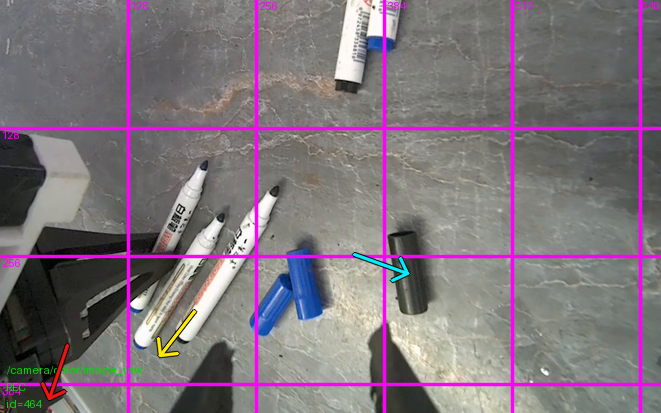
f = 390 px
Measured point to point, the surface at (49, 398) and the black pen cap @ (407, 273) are 20.1 cm apart.
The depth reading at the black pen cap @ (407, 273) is 19.2 cm.
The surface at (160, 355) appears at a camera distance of 30.2 cm.
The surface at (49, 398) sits 22.0 cm from the camera.
